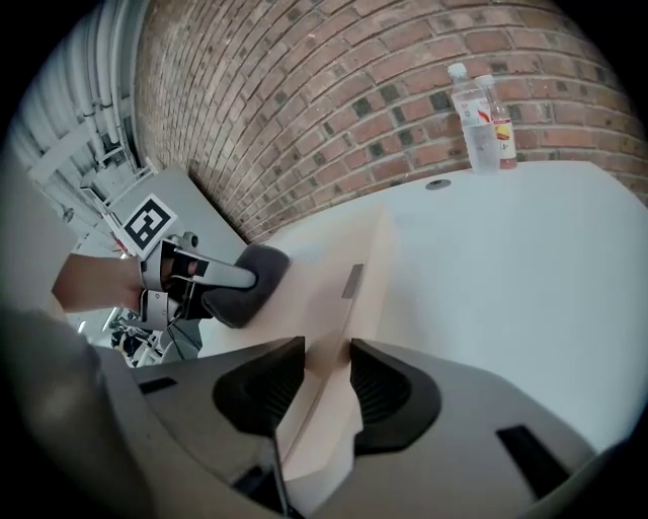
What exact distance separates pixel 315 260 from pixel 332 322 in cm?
7.6

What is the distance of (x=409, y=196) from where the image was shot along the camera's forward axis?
312 millimetres

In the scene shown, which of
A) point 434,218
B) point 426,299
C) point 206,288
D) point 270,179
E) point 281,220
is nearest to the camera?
point 426,299

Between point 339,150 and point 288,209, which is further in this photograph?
point 288,209

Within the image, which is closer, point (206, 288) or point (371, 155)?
point (206, 288)

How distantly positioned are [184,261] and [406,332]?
0.258 metres

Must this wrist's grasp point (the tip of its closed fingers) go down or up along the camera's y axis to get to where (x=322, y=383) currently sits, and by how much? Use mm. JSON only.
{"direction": "down", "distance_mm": 31}

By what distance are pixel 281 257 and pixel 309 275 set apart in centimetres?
7.5

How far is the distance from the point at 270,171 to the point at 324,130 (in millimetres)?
296

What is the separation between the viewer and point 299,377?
9.2 cm

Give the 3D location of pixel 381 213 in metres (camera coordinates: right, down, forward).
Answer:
(0.065, -0.060, 0.172)

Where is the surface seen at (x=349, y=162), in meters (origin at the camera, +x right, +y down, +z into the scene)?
(0.071, -0.307, 0.412)

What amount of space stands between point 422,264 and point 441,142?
1.131ft

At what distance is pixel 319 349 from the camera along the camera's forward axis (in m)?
0.105

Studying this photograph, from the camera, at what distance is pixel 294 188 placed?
0.573 meters

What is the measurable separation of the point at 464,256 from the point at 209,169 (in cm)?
115.0

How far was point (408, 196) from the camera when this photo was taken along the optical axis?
0.313 m

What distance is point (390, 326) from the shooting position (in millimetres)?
150

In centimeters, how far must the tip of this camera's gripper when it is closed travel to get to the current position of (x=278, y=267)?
12.6

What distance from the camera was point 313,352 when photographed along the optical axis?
105 millimetres

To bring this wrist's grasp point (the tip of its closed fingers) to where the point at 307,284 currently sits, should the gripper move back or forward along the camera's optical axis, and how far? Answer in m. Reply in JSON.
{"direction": "forward", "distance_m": 0.042}

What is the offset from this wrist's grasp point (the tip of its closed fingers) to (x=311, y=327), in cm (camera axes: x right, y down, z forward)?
(-0.5, -0.1, 1.1)

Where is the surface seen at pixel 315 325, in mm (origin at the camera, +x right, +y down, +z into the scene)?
(-9, 50, 117)

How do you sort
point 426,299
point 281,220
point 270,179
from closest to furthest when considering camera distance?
1. point 426,299
2. point 270,179
3. point 281,220

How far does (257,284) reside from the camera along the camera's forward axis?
189mm

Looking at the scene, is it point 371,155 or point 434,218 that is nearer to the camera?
point 434,218

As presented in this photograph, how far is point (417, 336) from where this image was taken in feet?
0.417
